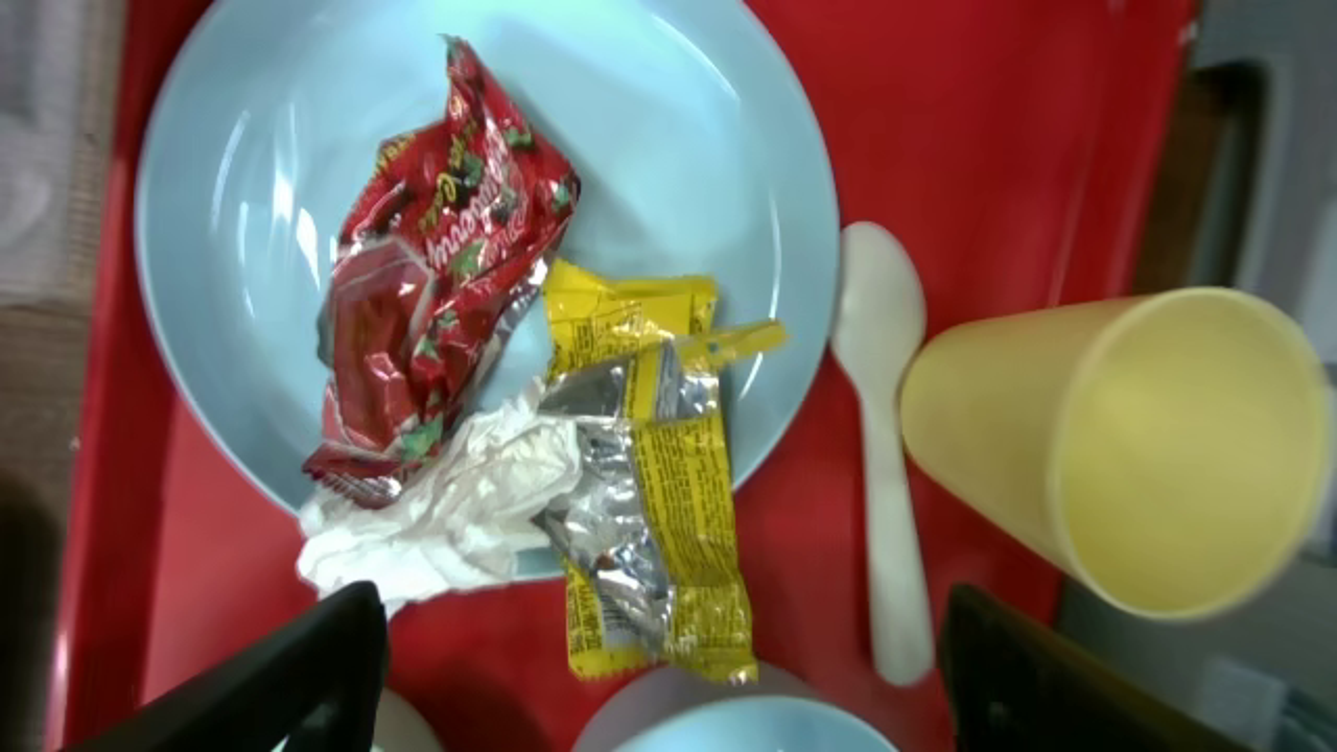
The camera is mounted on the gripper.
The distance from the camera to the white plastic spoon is 215mm.
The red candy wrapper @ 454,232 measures 49mm across.
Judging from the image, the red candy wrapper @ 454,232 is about 106mm long.
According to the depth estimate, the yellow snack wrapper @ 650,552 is 184mm from the camera.
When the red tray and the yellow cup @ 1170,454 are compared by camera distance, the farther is the red tray.
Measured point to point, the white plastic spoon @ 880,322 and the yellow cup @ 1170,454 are 88mm apart.
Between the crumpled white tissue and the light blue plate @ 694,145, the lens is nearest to the crumpled white tissue.
